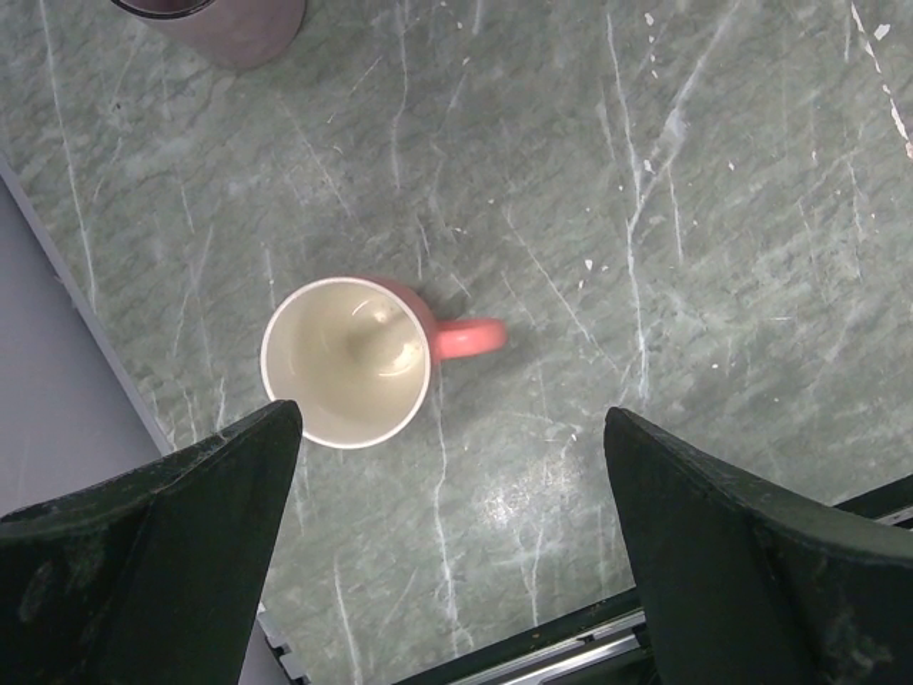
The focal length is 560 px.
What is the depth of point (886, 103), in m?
0.317
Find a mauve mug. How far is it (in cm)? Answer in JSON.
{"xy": [238, 34], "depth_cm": 29.4}
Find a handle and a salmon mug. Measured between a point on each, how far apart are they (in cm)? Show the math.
Handle: pixel (467, 336), depth ~ 26.9 cm
Salmon mug: pixel (353, 346), depth ~ 36.7 cm
Difference across the image ~ 7.3 cm
Depth difference = 36.7 - 26.9 = 9.8 cm
Straight-line distance = sqrt(difference across the image**2 + depth difference**2) = sqrt(7.3**2 + 9.8**2) = 12.2 cm
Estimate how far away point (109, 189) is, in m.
0.366
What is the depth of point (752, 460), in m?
0.356
